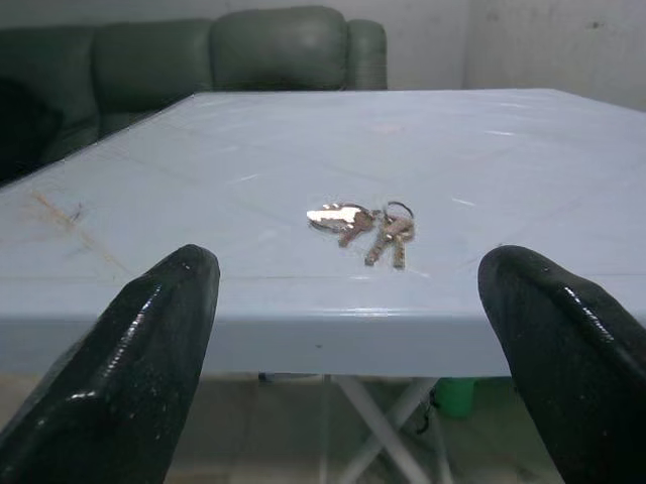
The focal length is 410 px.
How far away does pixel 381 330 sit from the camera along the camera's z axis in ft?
0.685

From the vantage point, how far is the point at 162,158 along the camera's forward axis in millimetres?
480

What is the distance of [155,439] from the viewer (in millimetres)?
67

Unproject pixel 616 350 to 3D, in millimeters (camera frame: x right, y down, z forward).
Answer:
(44, 17, 61)

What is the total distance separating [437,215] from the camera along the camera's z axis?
31.3 cm

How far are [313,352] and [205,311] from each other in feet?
0.438

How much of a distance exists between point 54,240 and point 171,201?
0.319 feet

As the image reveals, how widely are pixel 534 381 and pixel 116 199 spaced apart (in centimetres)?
36.6

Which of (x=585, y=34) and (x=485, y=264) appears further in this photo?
(x=585, y=34)

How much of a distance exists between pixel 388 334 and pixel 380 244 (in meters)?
0.080

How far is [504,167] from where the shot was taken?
0.417 metres

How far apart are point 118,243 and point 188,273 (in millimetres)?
233

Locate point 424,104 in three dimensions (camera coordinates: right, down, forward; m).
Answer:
(0.196, -0.253, 0.776)

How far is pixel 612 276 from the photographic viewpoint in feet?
0.763

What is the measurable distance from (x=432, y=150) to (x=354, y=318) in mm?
325

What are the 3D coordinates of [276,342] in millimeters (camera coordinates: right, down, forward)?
(-24, 56, 215)

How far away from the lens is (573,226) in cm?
29.3

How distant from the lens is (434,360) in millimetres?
213

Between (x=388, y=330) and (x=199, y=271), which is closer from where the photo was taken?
(x=199, y=271)

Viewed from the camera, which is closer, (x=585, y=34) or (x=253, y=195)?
(x=253, y=195)

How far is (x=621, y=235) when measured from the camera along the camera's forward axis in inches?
10.93

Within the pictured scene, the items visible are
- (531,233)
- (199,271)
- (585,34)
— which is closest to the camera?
(199,271)

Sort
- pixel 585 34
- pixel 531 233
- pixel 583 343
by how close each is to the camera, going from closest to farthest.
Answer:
pixel 583 343 < pixel 531 233 < pixel 585 34
